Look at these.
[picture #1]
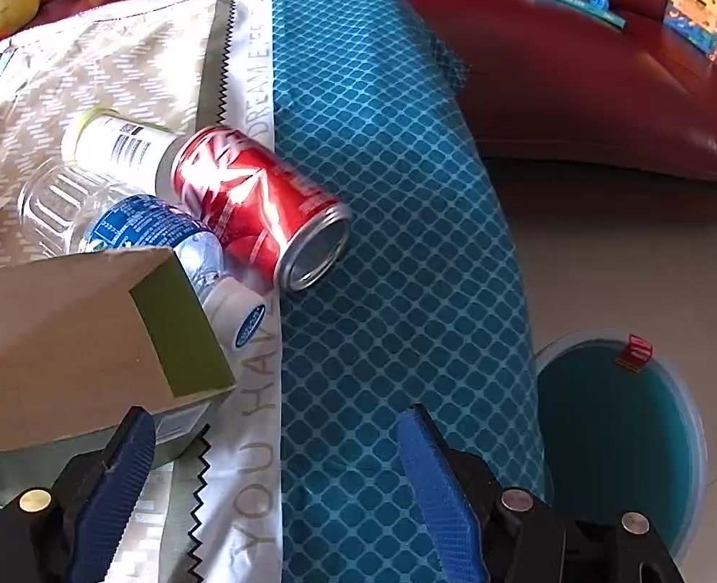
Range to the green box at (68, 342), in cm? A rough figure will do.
I'd estimate 11 centimeters.
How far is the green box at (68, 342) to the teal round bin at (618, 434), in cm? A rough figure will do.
I'd say 48 centimeters.
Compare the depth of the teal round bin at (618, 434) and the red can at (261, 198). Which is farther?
The teal round bin is the farther one.
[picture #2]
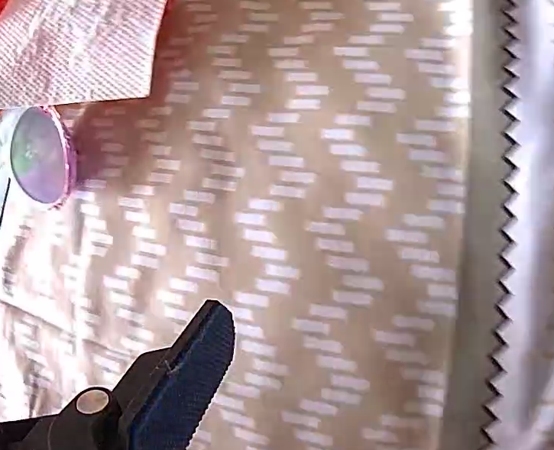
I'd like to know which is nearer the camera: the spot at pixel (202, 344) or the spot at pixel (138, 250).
The spot at pixel (202, 344) sits closer.
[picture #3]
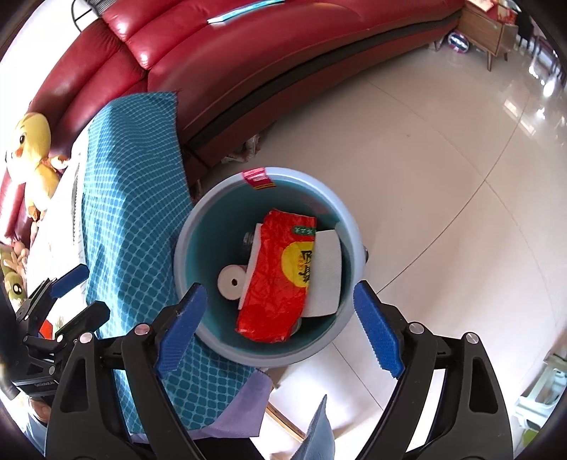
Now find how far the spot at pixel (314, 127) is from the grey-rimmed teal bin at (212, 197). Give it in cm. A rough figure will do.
Around 65 centimeters, point to point.
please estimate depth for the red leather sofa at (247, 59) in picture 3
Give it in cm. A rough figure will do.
44 centimeters.
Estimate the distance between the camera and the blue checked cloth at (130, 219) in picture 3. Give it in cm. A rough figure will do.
Its depth is about 23 centimeters.
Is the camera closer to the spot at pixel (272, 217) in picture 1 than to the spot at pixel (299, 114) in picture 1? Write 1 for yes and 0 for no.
1
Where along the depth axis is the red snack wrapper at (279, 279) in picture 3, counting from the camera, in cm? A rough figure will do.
29 centimeters from the camera.
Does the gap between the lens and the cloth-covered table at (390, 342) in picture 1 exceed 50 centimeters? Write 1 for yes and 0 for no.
0
